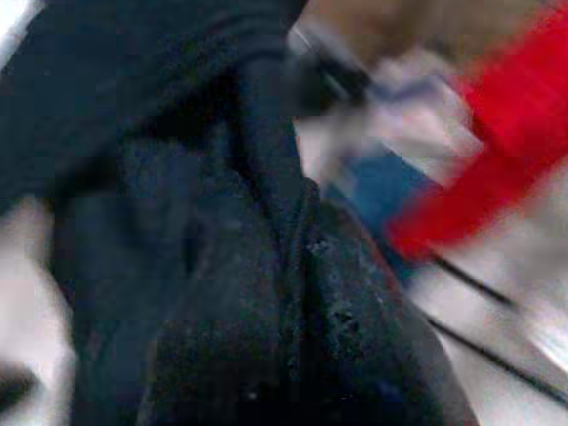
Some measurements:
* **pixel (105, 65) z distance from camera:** 0.094 m
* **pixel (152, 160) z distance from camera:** 0.101 m
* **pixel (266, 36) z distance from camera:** 0.093 m
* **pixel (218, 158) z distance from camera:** 0.099 m
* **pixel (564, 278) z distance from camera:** 0.634 m
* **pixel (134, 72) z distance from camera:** 0.092 m
